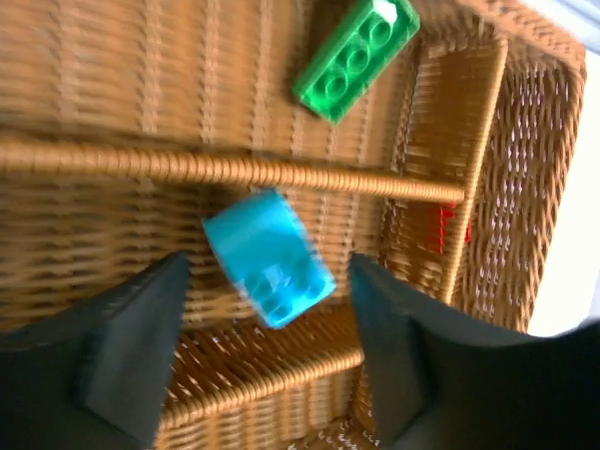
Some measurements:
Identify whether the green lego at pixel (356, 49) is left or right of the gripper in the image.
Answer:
right
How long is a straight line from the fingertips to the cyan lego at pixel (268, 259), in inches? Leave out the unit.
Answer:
0.2
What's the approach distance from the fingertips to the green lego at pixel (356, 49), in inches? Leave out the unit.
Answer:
3.6
